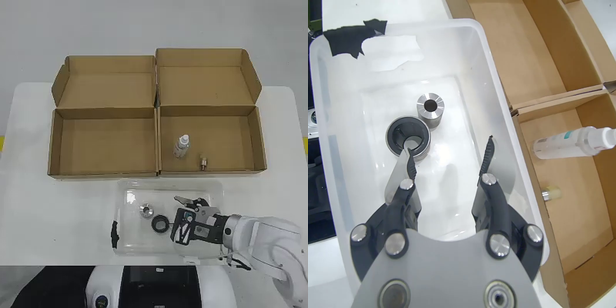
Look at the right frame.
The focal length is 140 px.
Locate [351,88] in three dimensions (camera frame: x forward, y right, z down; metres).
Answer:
(0.205, -0.179, -0.107)

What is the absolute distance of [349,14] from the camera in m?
0.221

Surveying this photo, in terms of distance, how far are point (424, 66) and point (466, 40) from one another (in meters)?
0.074

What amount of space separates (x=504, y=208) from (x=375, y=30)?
0.679 ft

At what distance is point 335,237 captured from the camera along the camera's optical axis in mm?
379

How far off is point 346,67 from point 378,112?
0.241 ft

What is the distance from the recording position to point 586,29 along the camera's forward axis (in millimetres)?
369

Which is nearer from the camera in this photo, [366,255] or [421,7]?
[366,255]

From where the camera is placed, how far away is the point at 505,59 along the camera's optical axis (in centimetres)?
27.7

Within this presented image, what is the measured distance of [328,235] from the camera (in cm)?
38.9

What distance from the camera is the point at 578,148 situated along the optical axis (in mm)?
188

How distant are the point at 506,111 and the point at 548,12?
1.042 feet

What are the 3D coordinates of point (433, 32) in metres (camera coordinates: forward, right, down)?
(0.157, -0.035, -0.148)

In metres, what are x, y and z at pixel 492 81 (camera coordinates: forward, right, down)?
(0.161, 0.034, -0.085)

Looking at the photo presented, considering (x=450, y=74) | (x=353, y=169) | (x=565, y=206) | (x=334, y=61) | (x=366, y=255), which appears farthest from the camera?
(x=565, y=206)

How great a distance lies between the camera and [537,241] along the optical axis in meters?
0.068

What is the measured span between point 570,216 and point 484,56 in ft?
1.052

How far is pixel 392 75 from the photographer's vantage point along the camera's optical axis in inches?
8.16

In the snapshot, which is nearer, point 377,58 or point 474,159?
point 377,58

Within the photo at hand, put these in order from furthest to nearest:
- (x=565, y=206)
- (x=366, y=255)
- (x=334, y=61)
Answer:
(x=565, y=206)
(x=334, y=61)
(x=366, y=255)

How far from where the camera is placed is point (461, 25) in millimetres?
159

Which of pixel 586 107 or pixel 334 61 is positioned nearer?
pixel 334 61

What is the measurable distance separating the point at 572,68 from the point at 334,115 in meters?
0.418
